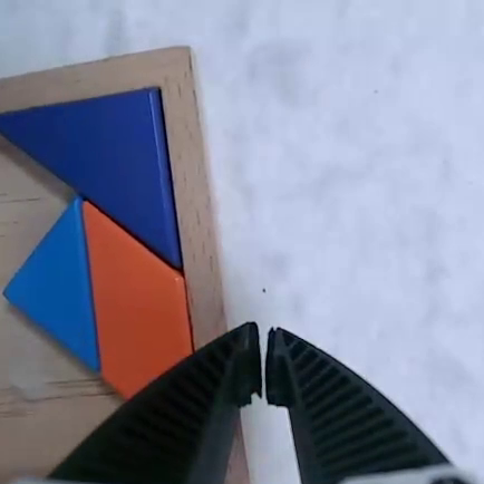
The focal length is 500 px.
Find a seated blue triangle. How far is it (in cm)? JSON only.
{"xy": [104, 144], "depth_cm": 13.4}
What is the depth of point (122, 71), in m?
0.134
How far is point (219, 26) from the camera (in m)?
0.142
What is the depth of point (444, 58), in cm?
13.9
